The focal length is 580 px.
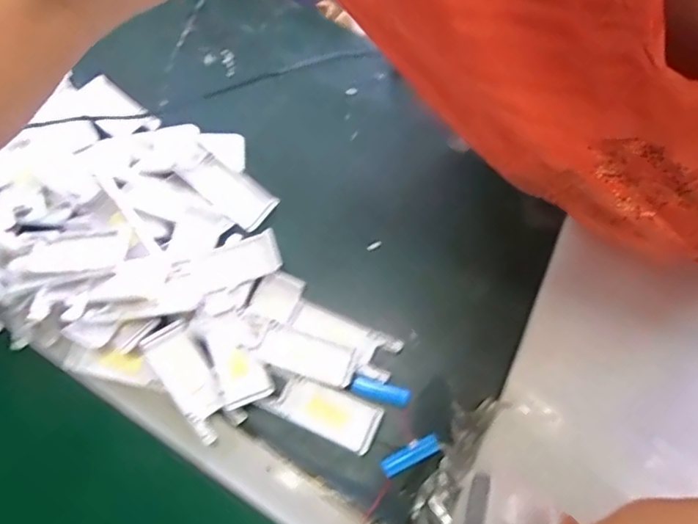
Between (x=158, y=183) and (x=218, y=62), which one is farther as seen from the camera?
(x=218, y=62)

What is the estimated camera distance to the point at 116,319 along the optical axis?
50.7 centimetres

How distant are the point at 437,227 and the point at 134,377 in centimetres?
30.6

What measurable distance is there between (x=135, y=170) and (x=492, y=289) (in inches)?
14.13

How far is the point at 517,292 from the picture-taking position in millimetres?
511

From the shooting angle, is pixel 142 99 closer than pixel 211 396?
No

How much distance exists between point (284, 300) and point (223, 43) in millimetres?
299

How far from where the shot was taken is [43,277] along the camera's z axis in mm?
509

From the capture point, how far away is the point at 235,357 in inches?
19.68

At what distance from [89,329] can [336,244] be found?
0.233 metres

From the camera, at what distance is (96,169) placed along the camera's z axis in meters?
0.553

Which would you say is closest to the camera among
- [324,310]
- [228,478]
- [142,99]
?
[228,478]

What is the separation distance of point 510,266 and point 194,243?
29.3cm

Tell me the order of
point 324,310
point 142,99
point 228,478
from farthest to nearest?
1. point 142,99
2. point 324,310
3. point 228,478

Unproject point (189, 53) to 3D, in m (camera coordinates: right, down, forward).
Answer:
(-0.174, -0.228, 0.630)

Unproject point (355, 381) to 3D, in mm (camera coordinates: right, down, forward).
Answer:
(6, 103, 500)

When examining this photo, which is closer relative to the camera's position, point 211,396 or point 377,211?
point 211,396

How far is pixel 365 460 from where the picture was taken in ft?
1.597

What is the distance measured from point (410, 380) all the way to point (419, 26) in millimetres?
314

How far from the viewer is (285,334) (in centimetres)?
51.4

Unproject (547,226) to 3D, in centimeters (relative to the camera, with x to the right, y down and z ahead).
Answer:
(18.0, -3.2, 52.4)

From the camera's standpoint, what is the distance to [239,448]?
48.7 centimetres

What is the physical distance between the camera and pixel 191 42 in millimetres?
631
